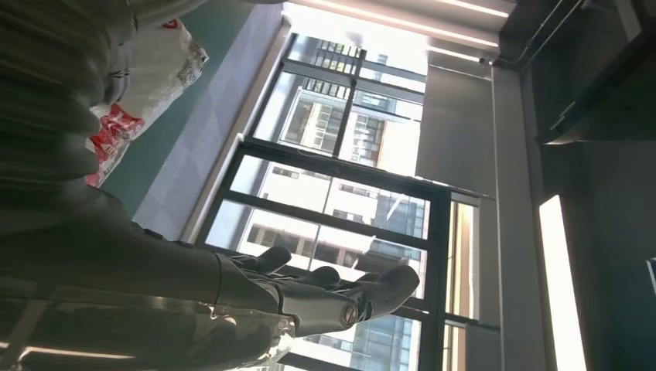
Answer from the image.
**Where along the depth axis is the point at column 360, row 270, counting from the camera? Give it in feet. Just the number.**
8.6

